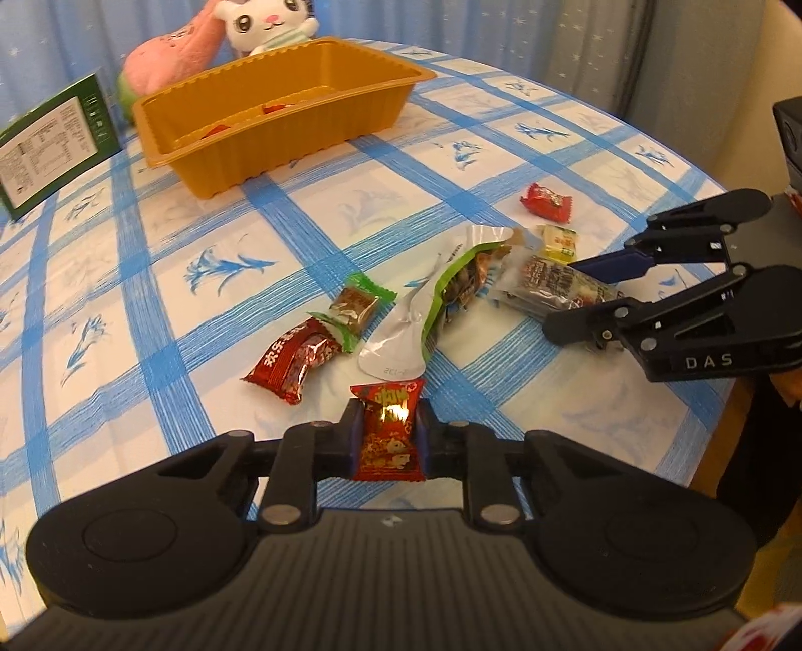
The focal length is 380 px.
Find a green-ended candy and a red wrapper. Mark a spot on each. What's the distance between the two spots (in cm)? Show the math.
Green-ended candy: pixel (356, 308), depth ≈ 19.6 cm
Red wrapper: pixel (296, 358), depth ≈ 17.7 cm
Difference in the image plane ≈ 3.7 cm
Depth difference = 19.6 − 17.7 = 1.9 cm
Straight-line distance = √(difference in the image plane² + depth difference²) = √(3.7² + 1.9²) = 4.2 cm
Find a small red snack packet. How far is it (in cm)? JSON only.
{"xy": [389, 431], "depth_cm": 13.8}
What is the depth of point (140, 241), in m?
0.258
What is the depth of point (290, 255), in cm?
24.1
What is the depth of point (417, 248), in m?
0.244
